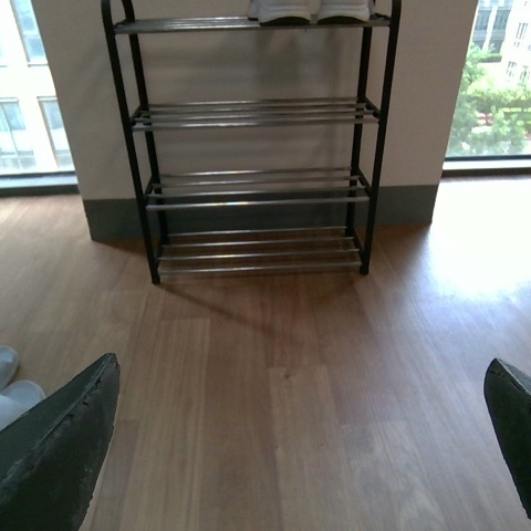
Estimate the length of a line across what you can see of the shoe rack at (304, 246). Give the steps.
Physical size: about 52.0 cm
Edge pixels: (125, 142), (384, 142)
Apparent size = 384 - 125 = 259 px
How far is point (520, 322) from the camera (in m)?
0.881
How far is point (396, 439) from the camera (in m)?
0.661
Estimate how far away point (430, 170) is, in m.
1.151
